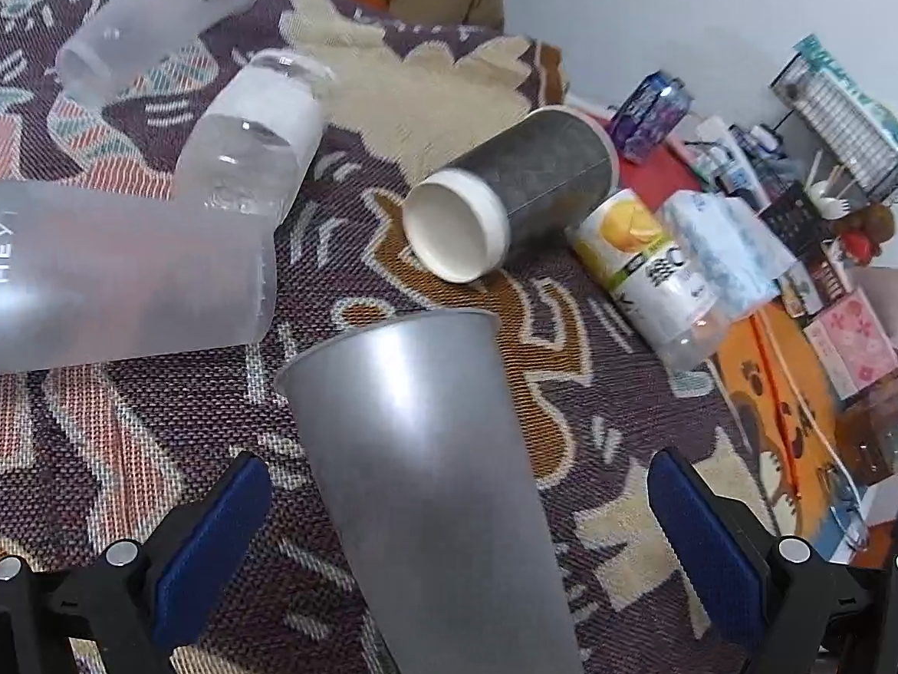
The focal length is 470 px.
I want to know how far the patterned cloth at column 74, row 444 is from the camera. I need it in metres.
about 0.14 metres

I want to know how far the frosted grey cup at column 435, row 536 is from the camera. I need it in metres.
about 0.12 metres

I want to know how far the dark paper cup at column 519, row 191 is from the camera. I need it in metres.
about 0.25 metres

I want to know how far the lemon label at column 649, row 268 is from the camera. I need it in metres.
about 0.30 metres

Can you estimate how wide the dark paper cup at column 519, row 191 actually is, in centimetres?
about 6 centimetres

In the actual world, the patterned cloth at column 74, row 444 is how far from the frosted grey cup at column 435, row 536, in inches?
about 6 inches

